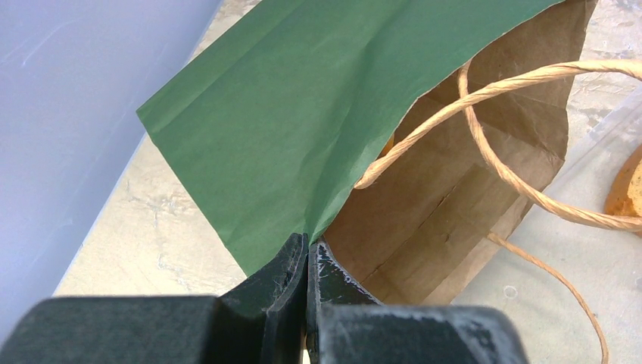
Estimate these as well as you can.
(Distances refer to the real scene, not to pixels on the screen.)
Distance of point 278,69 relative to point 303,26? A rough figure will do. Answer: 37 mm
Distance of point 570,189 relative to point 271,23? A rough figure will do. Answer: 300 mm
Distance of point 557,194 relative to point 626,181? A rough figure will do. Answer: 48 mm
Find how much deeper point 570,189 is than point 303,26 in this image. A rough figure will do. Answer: 62 mm
